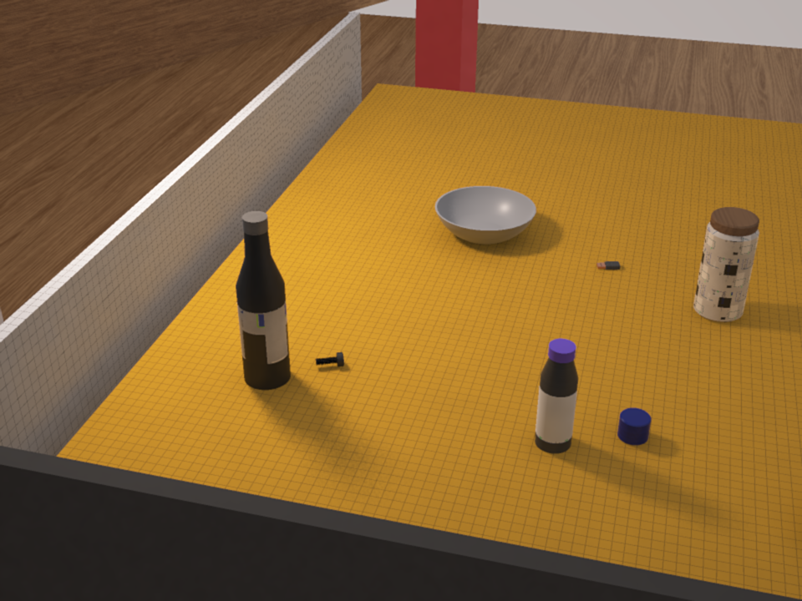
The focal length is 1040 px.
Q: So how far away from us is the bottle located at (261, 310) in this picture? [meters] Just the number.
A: 1.26
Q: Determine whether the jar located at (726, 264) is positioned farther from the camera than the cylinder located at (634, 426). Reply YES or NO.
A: YES.
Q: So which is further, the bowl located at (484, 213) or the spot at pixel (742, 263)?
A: bowl located at (484, 213)
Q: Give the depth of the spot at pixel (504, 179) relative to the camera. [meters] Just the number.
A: 1.87
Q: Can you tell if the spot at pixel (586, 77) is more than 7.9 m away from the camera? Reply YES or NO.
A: NO.
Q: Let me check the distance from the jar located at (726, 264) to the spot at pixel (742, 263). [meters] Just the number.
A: 0.02
